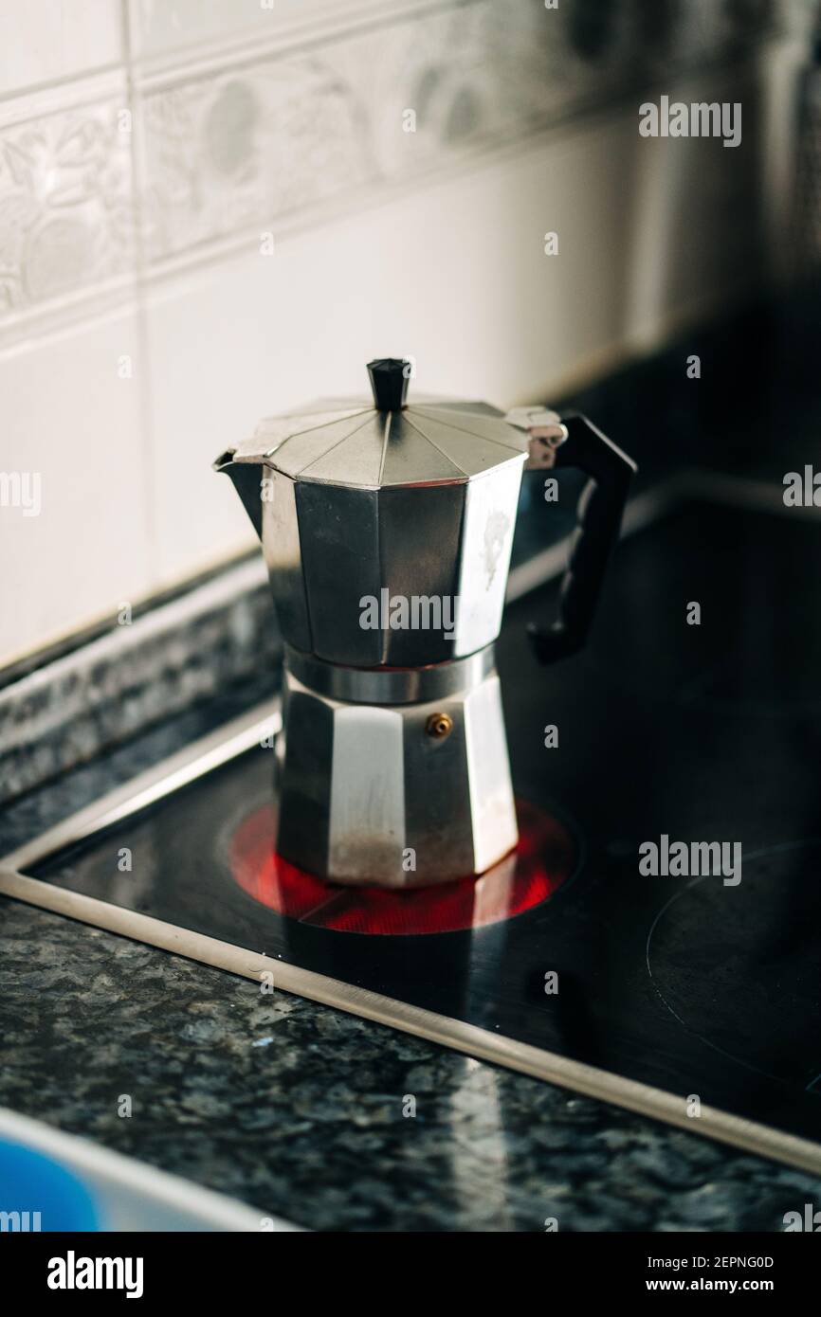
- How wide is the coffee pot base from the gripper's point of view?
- Best guess: 0.095 meters.
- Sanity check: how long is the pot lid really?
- Around 0.116 meters long.
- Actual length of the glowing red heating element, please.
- I'd say 0.136 meters.
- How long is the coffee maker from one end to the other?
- Probably 0.212 meters.
